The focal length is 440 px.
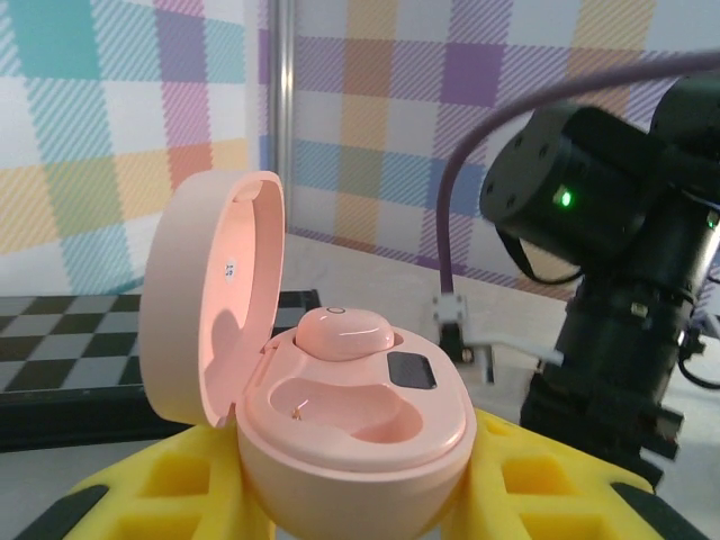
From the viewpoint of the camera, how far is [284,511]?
0.203ft

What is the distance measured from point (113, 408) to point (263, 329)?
0.984ft

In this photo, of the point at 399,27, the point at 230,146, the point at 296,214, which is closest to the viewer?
the point at 399,27

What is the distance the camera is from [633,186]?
0.680ft

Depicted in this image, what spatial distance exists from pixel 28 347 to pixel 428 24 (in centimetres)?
67.1

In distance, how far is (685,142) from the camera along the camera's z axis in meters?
0.226

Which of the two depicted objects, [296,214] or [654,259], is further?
[296,214]

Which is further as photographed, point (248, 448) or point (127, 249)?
point (127, 249)

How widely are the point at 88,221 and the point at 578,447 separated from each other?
1.875 ft

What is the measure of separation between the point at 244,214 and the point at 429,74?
697 mm

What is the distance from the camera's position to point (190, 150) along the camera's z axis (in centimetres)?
67.2

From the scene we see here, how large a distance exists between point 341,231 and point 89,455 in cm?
60.8

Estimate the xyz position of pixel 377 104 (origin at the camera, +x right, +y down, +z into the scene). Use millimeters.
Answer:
(41, -287, 757)

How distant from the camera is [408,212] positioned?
797mm

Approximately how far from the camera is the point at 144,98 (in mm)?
580

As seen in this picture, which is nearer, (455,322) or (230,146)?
(455,322)

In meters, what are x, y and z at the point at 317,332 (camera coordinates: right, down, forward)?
(-0.007, 0.012, 0.088)

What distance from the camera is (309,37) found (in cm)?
77.0

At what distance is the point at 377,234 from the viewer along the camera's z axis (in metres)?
0.839

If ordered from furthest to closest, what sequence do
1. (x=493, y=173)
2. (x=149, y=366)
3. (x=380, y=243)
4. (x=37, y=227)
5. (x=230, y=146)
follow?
(x=380, y=243)
(x=230, y=146)
(x=37, y=227)
(x=493, y=173)
(x=149, y=366)

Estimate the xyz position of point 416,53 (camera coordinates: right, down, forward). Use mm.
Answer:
(101, -348, 702)

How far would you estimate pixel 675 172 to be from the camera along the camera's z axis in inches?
8.09

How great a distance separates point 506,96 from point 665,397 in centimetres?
45.9
